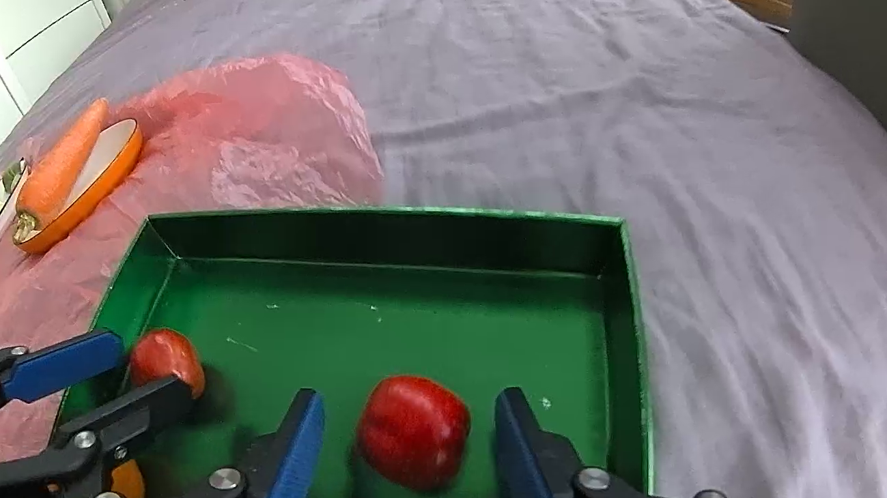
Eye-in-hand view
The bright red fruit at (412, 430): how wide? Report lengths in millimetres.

I'd say 31 mm.

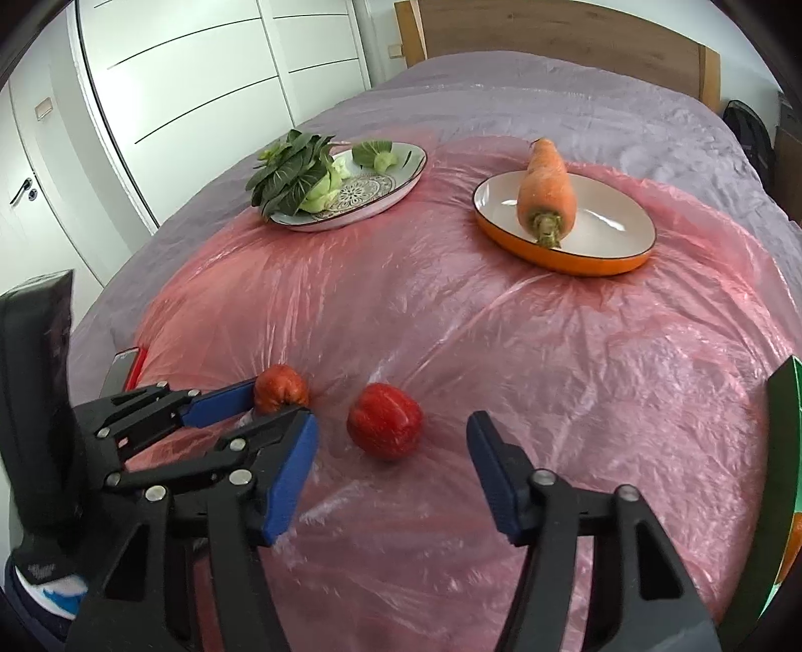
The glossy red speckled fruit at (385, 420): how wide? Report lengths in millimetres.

I'd say 34 mm.

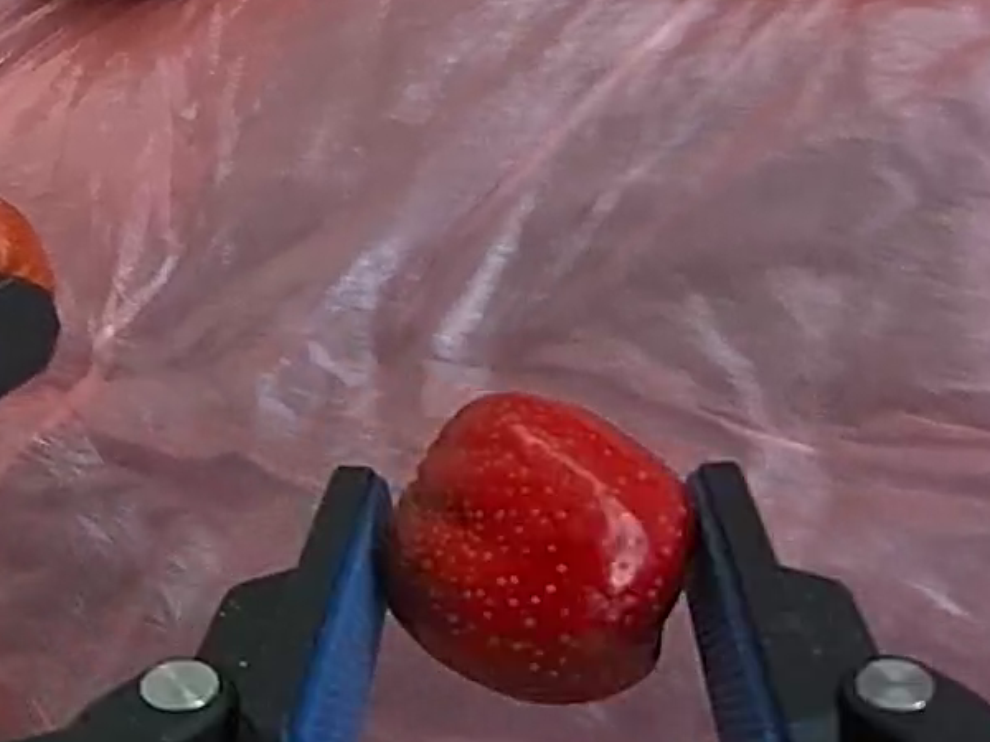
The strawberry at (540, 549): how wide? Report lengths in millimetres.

I'd say 31 mm.

